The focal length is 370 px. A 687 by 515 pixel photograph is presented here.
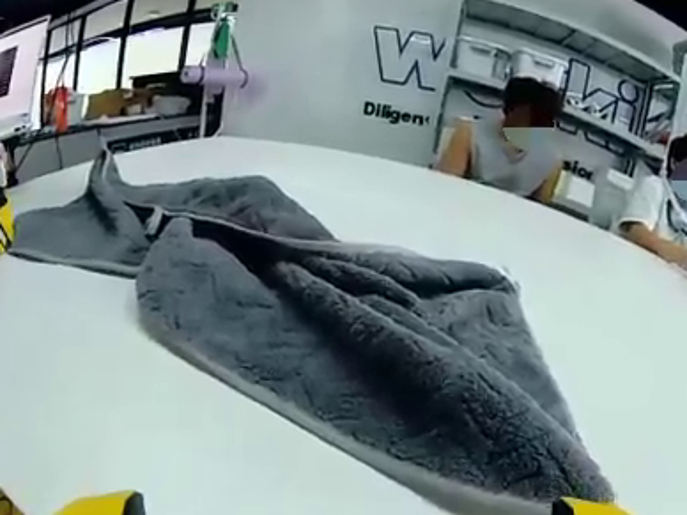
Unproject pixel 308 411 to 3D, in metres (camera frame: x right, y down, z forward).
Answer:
(-0.018, 0.079, 0.180)

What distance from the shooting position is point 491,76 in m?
2.237

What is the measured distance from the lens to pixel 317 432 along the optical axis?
0.566ft

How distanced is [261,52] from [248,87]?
37.1 cm

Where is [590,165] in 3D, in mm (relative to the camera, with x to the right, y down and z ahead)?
(1871, -796, 2370)

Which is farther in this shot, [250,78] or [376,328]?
[250,78]

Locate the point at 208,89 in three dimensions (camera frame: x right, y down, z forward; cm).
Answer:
(-110.8, -144.3, 275.4)

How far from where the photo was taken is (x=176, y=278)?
0.257 meters

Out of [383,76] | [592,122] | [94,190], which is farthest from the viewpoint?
[383,76]

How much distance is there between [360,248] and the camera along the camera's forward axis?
0.291 m

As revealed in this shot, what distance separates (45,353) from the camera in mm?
185

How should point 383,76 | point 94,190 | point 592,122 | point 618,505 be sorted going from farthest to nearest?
1. point 383,76
2. point 592,122
3. point 94,190
4. point 618,505

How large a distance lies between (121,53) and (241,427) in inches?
205.24

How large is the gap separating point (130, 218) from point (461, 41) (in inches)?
103.02

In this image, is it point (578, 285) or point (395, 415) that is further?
point (578, 285)

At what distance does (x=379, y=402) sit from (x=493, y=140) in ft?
5.495

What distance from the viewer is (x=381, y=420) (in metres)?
0.169

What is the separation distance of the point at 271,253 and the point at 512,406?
8.04 inches

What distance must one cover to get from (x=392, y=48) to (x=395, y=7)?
1.384ft

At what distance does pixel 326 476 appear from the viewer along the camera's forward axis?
0.489 feet

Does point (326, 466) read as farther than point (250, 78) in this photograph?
No

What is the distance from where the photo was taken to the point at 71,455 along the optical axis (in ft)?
0.414

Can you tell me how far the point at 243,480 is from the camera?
14.0 centimetres
